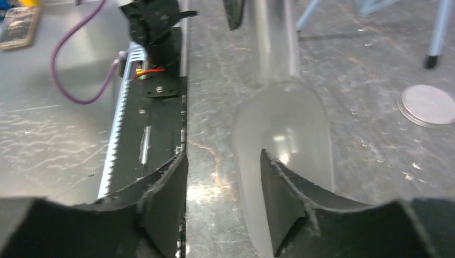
fingertip plane to the grey round lid disc near (425, 103):
19.9 cm
the grey round lid disc near (425, 103) left/right from fingers:
33.9 cm right
